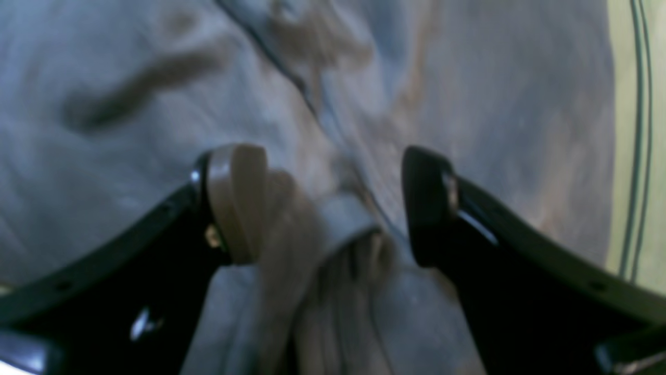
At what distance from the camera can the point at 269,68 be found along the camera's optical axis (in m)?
0.160

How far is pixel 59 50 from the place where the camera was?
17.5cm

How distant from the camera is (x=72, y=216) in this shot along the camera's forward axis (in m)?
0.158

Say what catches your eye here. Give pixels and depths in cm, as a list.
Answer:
- t-shirt (105, 182): 15.9 cm

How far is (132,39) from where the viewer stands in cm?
16.9

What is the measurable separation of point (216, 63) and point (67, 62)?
96mm

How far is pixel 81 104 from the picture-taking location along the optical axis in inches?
6.49

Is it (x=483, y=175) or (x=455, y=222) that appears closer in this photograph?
(x=455, y=222)

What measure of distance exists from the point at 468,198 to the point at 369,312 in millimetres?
87

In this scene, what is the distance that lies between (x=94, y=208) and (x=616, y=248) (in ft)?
0.886

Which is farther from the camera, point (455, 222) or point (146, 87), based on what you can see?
point (146, 87)

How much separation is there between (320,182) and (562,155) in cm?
12.3

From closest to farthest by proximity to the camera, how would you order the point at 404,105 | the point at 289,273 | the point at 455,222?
the point at 455,222 → the point at 289,273 → the point at 404,105

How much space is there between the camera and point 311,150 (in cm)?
15.3

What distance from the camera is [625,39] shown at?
149 mm

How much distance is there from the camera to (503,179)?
0.468 ft

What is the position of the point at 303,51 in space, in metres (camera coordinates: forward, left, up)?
(0.161, 0.018, 0.077)

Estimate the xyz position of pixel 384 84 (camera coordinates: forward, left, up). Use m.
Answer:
(0.156, -0.027, 0.056)
